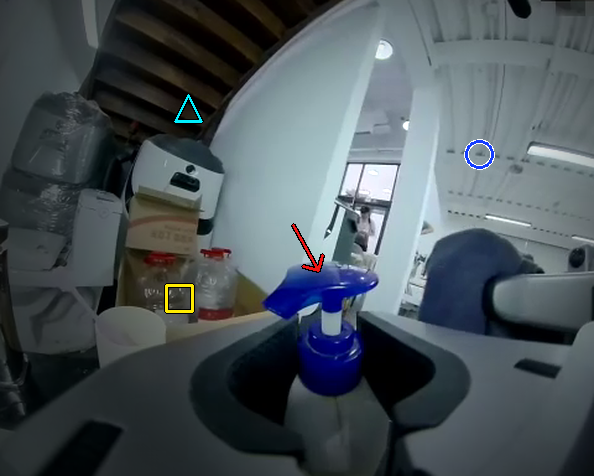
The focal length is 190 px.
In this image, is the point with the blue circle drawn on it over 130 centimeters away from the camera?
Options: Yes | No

Yes

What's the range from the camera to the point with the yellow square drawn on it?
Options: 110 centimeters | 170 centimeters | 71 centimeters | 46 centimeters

71 centimeters

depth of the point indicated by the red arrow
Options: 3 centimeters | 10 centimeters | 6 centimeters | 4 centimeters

10 centimeters

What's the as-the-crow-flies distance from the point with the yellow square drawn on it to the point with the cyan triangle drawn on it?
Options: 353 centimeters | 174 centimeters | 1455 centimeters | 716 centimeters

174 centimeters

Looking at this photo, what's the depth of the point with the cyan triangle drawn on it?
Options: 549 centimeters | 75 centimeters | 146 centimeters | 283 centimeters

146 centimeters

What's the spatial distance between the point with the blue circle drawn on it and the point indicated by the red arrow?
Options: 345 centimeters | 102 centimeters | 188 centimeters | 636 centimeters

345 centimeters

